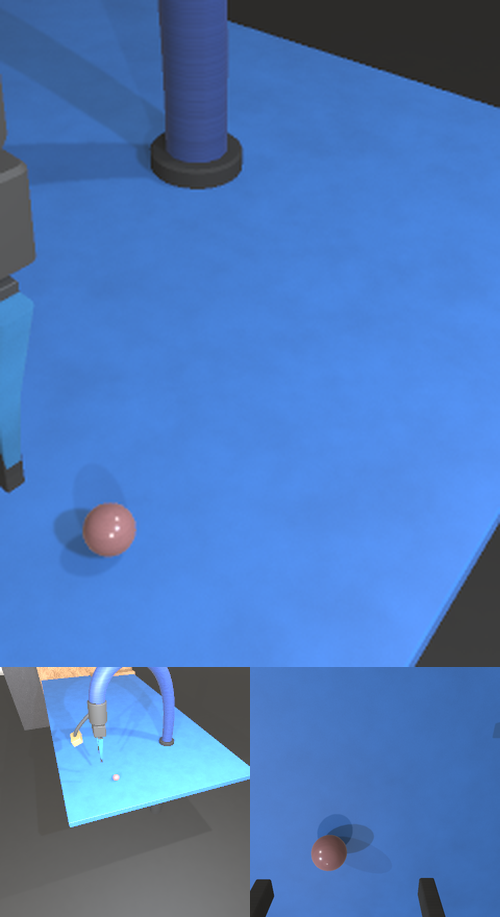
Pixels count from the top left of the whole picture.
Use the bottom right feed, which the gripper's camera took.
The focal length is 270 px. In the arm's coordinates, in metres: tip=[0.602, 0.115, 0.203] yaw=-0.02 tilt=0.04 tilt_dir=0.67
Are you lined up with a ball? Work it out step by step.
Ball: at (329, 853)
Spot straight below the gripper: (353, 781)
Gap right in the picture: about -0.021 m
Gap up in the picture: about -0.053 m
Picture right, in the arm's axes = (cos(yaw), sin(yaw)) = (cos(-0.02), sin(-0.02)) = (1.000, -0.020)
Picture up, in the arm's axes = (-sin(yaw), cos(yaw)) = (0.020, 1.000)
Move = gap right * picture right + gap up * picture up = -0.021 * (1.000, -0.020) + (-0.053) * (0.020, 1.000) = (-0.022, -0.053) m
Goal = tip + move = (0.602, 0.115) + (-0.022, -0.053) = (0.580, 0.062) m
Distance to move = sqrt((-0.022)^2 + (-0.053)^2) = 0.057 m
Lined up (within 0.02 m)? 0.057 >= 0.02, so no
